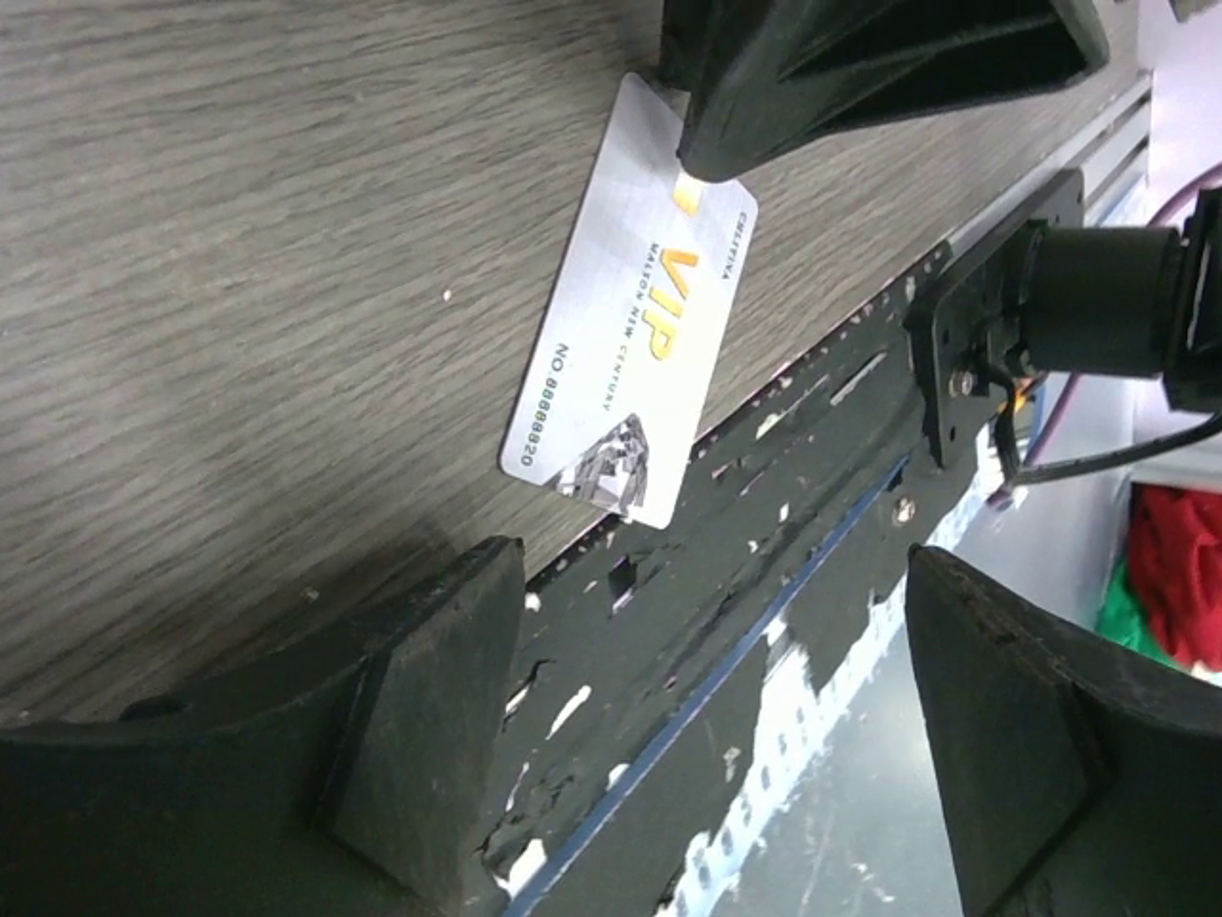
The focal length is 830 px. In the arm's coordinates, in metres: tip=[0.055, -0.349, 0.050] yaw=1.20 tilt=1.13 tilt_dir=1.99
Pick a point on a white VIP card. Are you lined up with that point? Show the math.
White VIP card: pixel (621, 367)
Going straight down, the gripper lands at: (562, 533)
Error right in the image ≈ 0.017 m
Error up in the image ≈ 0.033 m
Image right, in the arm's axes = (cos(yaw), sin(yaw)) = (cos(1.20), sin(1.20)) = (0.362, 0.932)
Image up, in the arm's axes = (-sin(yaw), cos(yaw)) = (-0.932, 0.362)
Move = error right * image right + error up * image up = 0.017 * (0.362, 0.932) + 0.033 * (-0.932, 0.362) = (-0.025, 0.028) m
Target = tip + move = (0.055, -0.349) + (-0.025, 0.028) = (0.030, -0.321) m
Length of the move = sqrt((-0.025)^2 + 0.028^2) = 0.038 m
Lined up (within 0.02 m)? 0.038 >= 0.02, so no
